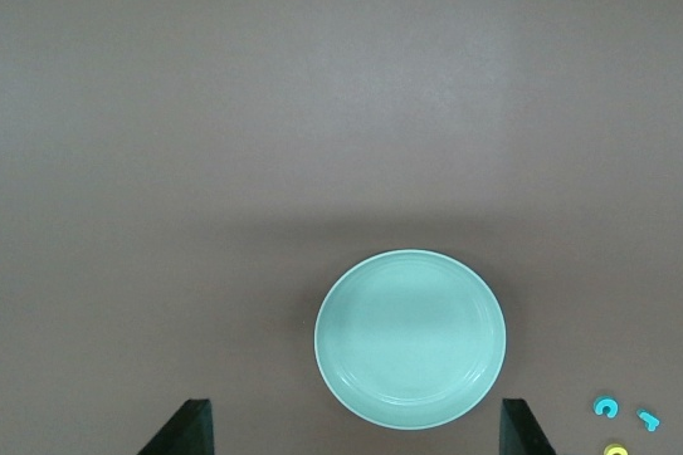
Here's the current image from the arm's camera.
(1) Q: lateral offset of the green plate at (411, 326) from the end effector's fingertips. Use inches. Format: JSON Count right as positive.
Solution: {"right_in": 1.4}
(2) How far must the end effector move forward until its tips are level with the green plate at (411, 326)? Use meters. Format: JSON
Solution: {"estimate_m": 0.354}
